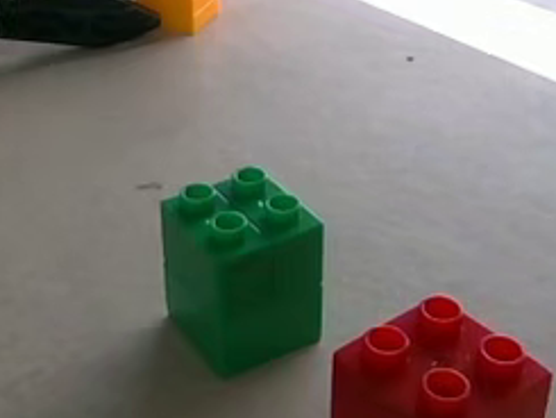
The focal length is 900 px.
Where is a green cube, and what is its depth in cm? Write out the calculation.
Location: (241, 241)
Endpoints: (239, 171), (251, 366)
Apparent size = √((251 - 239)² + (366 - 171)²) = 195 px
Physical size ≈ 4.9 cm
Distance = focal length · physical size / apparent size = 900 · 4.9 / 195 = 22.6 cm
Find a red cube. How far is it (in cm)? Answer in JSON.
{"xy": [439, 400], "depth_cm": 16.1}
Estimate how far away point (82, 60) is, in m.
0.39
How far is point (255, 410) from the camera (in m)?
0.21
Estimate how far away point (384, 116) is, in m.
0.33
